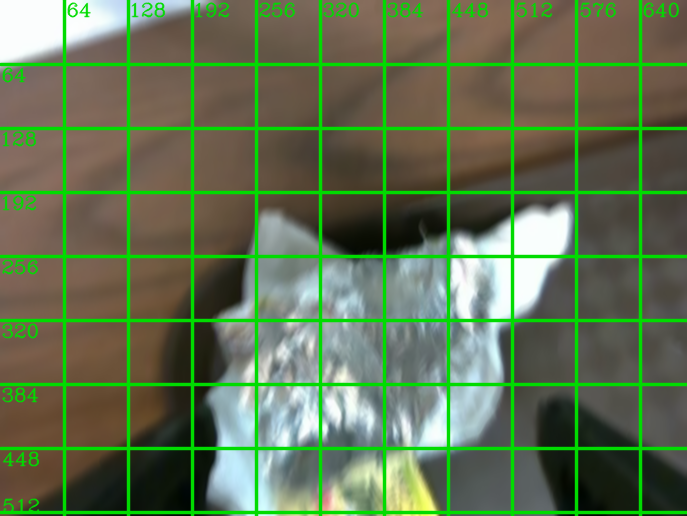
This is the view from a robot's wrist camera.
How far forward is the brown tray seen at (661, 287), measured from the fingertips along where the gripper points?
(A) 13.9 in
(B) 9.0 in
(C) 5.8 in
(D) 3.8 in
D
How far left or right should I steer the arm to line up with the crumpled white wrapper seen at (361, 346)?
0.2 in to the left
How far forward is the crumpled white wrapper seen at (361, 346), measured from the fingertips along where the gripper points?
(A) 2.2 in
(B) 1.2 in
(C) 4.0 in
A
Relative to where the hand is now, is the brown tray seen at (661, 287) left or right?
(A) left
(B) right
B
